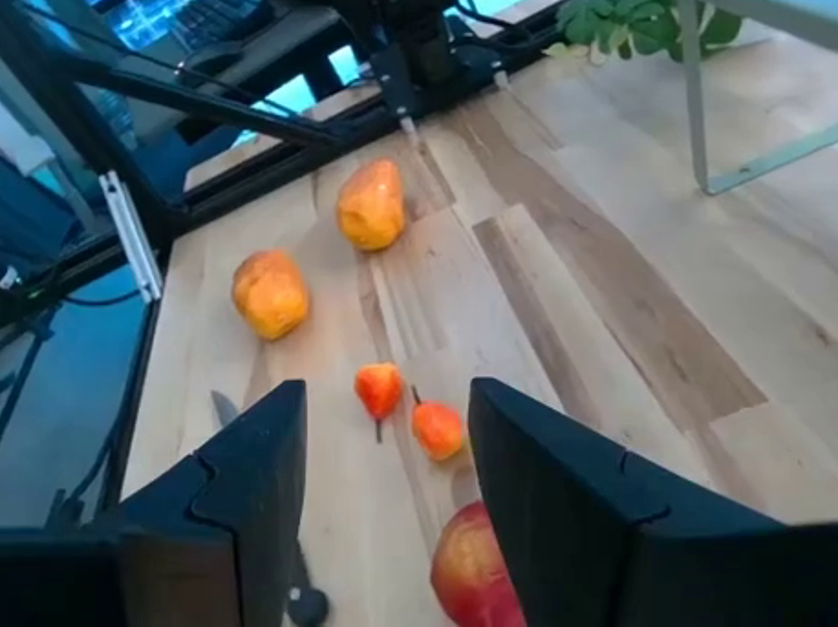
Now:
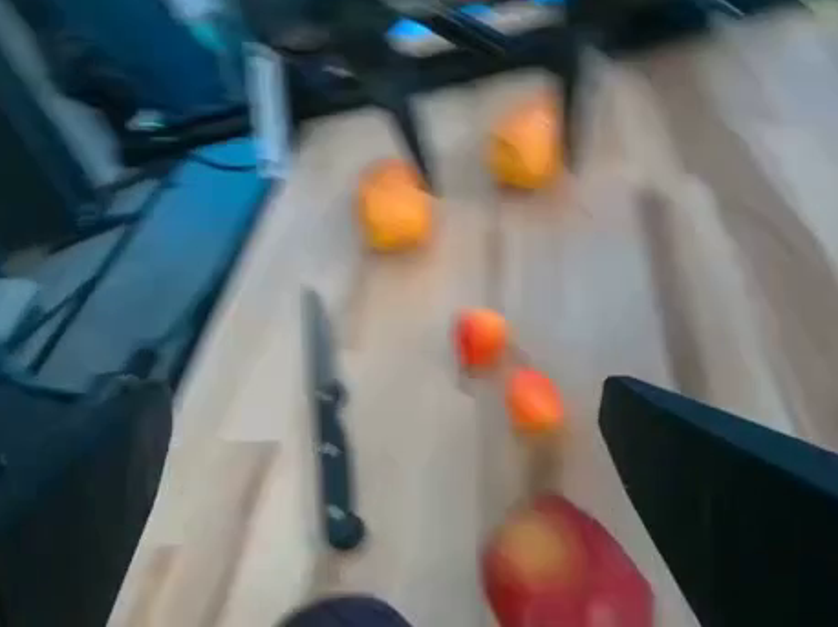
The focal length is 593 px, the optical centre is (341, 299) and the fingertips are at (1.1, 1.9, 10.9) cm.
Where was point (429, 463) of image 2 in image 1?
[367, 517]
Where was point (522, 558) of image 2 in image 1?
[464, 562]
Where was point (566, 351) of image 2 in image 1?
[454, 378]
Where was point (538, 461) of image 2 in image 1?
[458, 479]
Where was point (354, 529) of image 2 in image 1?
[318, 605]
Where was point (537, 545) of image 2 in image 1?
[475, 543]
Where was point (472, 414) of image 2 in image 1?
[394, 459]
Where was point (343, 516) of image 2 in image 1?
[301, 594]
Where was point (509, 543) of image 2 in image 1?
[449, 555]
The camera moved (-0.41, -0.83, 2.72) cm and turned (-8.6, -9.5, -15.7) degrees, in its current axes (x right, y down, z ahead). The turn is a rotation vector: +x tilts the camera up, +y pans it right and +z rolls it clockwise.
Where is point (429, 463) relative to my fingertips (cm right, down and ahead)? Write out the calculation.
In image 1: (367, 517)
Lens distortion: small
Without the rotation = (367, 517) rotated by (8.6, 9.5, 15.7) degrees = (416, 436)
Parallax in y = 436 − 463 = -27 px
Pixels from centre = 436 − 299 = 137 px
Depth = (focal length × move down − pixels from centre × move ahead) ÷ parallax = (593 × (-0.83) − 137 × 2.72) ÷ (-27) = (-492.19 − 372.64) ÷ (-27) = -864.83 ÷ (-27) = 32.0 cm
Right of the camera = (x − centre x) × depth ÷ focal length = (429 − 341) × 32.0 ÷ 593 = 4.7 cm
Down from the camera = (y − centre y) × depth ÷ focal length = (463 − 299) × 32.0 ÷ 593 = 8.8 cm
Offset = (right, down, depth) − fingertips = (4.7, 8.8, 32.0) − (1.1, 1.9, 10.9) = (3.6, 6.9, 21.1) cm
Between the fingers? no
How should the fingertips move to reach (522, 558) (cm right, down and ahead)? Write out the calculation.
In image 1: (464, 562)
Lens distortion: small
Without the rotation = (464, 562) rotated by (8.6, 9.5, 15.7) degrees = (496, 506)
Parallax in y = 506 − 558 = -52 px
Pixels from centre = 506 − 299 = 207 px
Depth = (focal length × move down − pixels from centre × move ahead) ÷ parallax = (593 × (-0.83) − 207 × 2.72) ÷ (-52) = (-492.19 − 563.04) ÷ (-52) = -1055.23 ÷ (-52) = 20.3 cm
Right of the camera = (x − centre x) × depth ÷ focal length = (522 − 341) × 20.3 ÷ 593 = 6.2 cm
Down from the camera = (y − centre y) × depth ÷ focal length = (558 − 299) × 20.3 ÷ 593 = 8.9 cm
Offset = (right, down, depth) − fingertips = (6.2, 8.9, 20.3) − (1.1, 1.9, 10.9) = (5.1, 7.0, 9.4) cm
Between the fingers? no
